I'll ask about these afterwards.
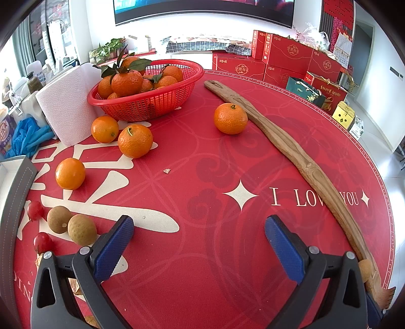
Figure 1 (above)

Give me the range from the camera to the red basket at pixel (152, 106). About 159 mm.
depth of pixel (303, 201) It's about 121 mm away.
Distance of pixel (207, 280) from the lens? 88 mm or so.
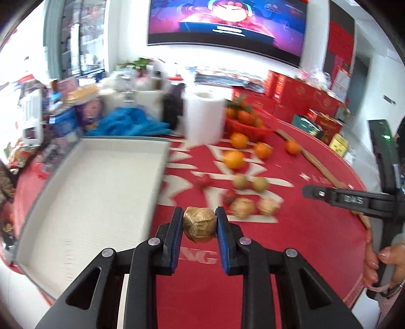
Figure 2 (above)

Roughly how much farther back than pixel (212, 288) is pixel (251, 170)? 144 mm.
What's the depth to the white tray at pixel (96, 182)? Roughly 223 mm.
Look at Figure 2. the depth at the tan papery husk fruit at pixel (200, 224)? It's 100 mm away.
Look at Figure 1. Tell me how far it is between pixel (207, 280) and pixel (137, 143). About 128 mm, straight-line.
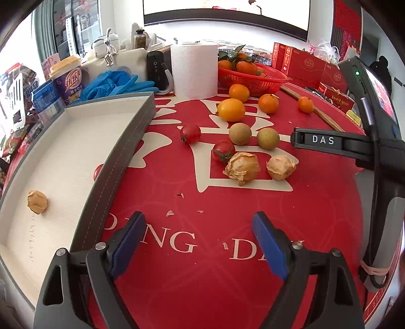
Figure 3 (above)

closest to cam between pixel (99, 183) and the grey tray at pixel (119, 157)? Going with pixel (99, 183).
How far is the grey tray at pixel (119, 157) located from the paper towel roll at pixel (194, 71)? I get 178 mm.
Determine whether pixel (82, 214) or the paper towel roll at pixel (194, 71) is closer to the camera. That would be pixel (82, 214).
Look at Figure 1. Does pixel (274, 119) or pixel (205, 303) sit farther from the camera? Pixel (274, 119) sits farther back.
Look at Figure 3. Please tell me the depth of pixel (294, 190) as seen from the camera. Pixel (294, 190) sits about 136 mm away.
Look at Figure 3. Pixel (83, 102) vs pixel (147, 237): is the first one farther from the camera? yes
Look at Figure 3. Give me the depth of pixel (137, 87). 241 mm, roughly.
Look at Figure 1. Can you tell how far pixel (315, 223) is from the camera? It's 108 mm away.
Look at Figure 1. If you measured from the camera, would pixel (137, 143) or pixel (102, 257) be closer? It's pixel (102, 257).
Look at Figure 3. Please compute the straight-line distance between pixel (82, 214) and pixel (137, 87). That's roughly 248 mm.
